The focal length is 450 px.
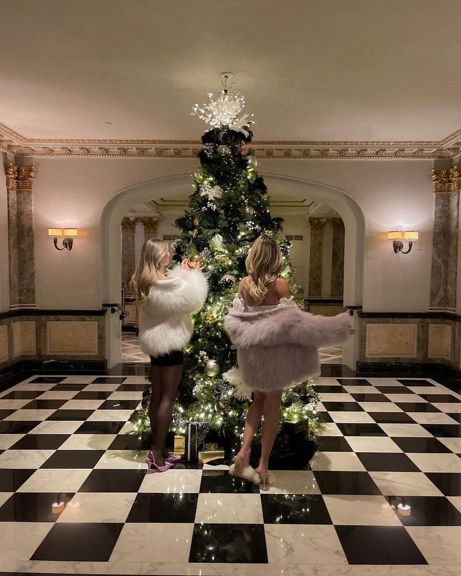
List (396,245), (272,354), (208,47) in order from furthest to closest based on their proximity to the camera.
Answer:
(396,245), (208,47), (272,354)

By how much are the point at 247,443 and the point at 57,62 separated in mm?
3403

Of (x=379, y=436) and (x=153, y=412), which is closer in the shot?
(x=153, y=412)

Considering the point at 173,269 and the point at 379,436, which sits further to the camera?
the point at 379,436

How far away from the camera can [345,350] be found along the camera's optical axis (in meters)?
7.19

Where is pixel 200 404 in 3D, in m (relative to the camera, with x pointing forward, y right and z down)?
(3.65, -0.25, 0.95)

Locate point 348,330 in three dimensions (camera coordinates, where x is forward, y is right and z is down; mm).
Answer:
(2834, 750, 273)

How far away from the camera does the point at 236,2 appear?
9.23 ft

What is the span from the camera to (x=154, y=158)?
643 cm

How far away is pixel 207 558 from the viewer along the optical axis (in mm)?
2312

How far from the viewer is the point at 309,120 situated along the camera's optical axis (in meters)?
5.14

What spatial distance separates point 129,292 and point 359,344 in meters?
7.39

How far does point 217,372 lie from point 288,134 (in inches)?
139

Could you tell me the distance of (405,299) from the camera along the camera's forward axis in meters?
6.58

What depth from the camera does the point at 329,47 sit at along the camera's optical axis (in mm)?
3439

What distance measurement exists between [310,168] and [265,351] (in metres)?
4.27

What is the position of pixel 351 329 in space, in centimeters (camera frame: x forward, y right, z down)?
(281, 76, 26)

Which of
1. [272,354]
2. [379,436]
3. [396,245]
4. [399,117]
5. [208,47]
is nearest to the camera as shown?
[272,354]

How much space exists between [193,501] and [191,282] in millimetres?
1461

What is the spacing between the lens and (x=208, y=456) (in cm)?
350

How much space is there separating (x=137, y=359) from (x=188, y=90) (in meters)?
4.73

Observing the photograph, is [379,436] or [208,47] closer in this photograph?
[208,47]

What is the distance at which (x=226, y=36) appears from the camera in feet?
10.7
